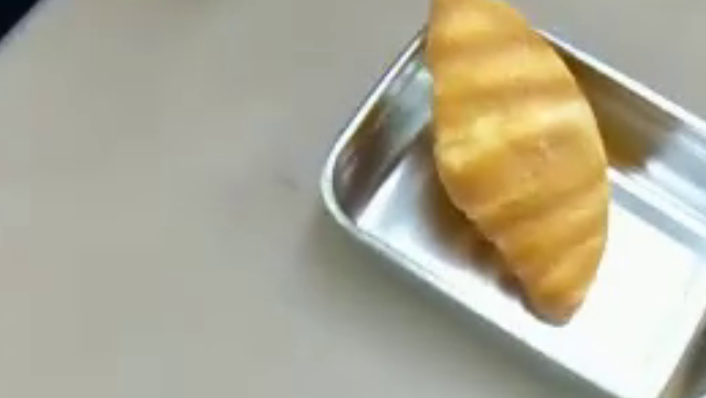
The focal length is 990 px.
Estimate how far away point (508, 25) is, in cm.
39.7
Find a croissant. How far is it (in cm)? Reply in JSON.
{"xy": [516, 129], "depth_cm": 38.5}
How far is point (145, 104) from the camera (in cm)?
45.7
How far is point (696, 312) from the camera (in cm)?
44.5
